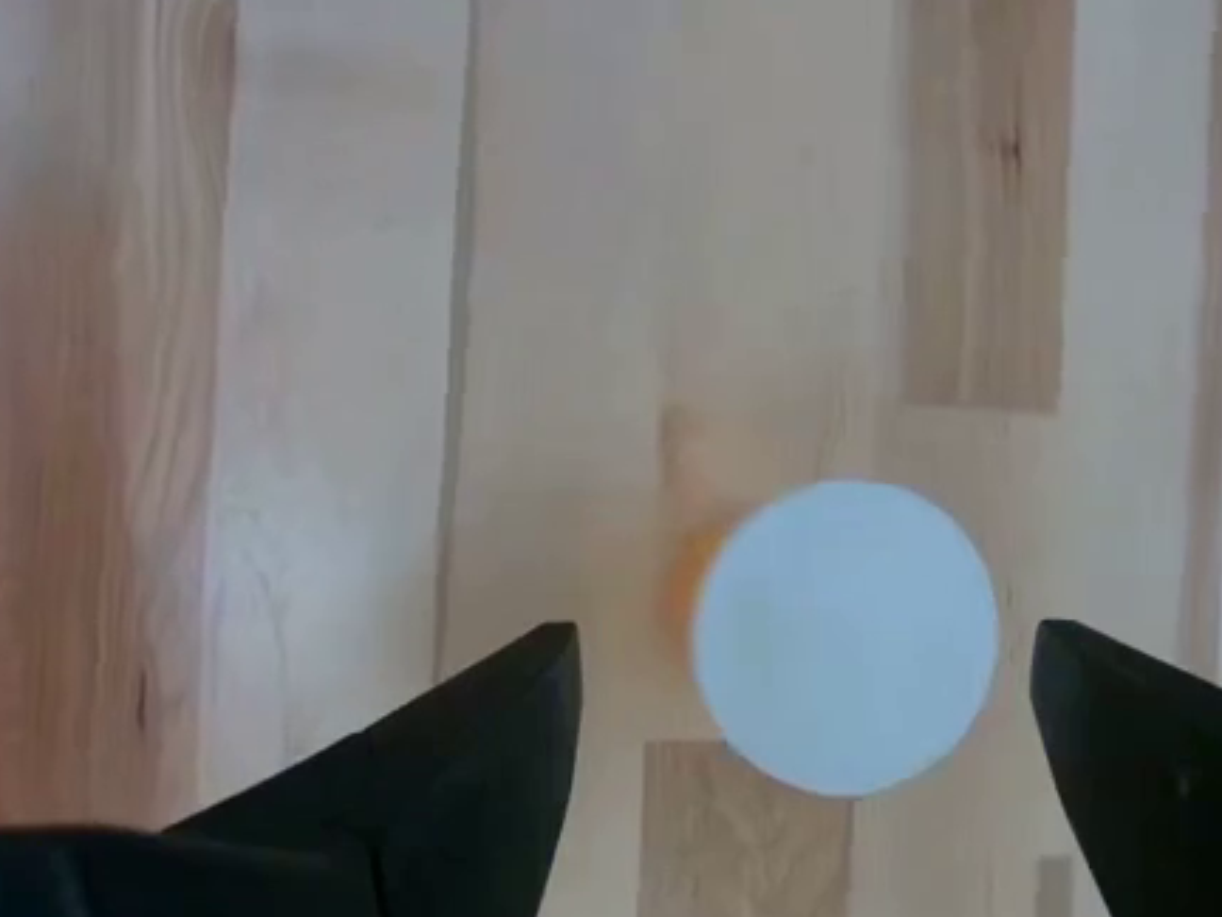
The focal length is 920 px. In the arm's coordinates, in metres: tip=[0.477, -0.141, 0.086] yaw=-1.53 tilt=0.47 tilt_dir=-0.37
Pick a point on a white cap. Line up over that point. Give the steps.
White cap: at (844, 632)
Spot straight below the gripper: (779, 650)
Offset right in the image ≈ 0.009 m
Offset up in the image ≈ 0.002 m
Image right, in the arm's axes = (cos(yaw), sin(yaw)) = (cos(-1.53), sin(-1.53)) = (0.041, -0.999)
Image up, in the arm's axes = (-sin(yaw), cos(yaw)) = (0.999, 0.041)
Move = offset right × image right + offset up × image up = 0.009 × (0.041, -0.999) + 0.002 × (0.999, 0.041) = (0.002, -0.009) m
Goal = tip + move = (0.477, -0.141) + (0.002, -0.009) = (0.479, -0.150) m
Distance to move = √(0.002² + (-0.009)²) = 0.009 m
Lined up to begin with (within 0.02 m)? 0.009 < 0.02, so yes
